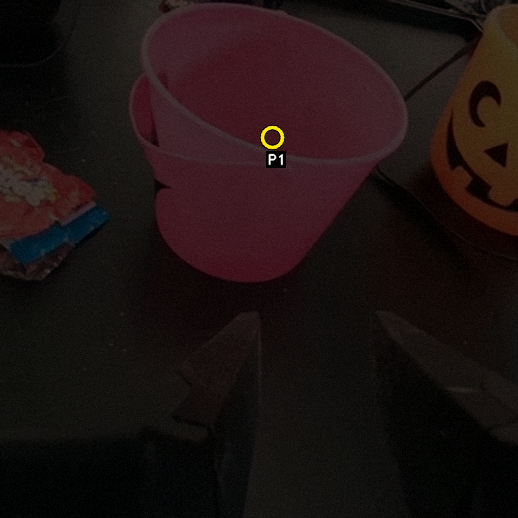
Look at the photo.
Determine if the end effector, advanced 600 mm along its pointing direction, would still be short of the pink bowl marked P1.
No.
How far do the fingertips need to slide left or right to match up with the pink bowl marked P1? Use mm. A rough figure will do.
Left 13 mm.
